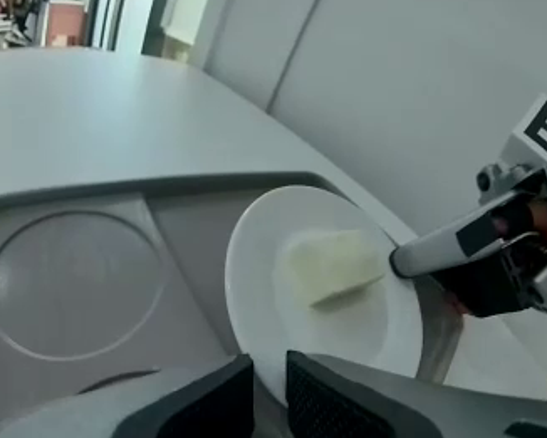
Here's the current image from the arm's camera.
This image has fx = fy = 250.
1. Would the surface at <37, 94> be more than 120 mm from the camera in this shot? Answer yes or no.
yes
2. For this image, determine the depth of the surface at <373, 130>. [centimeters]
about 51.7 cm
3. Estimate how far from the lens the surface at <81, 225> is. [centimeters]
about 12.8 cm
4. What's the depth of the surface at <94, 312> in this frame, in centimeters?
about 9.9 cm
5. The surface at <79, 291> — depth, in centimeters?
about 10.2 cm
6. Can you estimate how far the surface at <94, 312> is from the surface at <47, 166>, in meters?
about 0.167 m
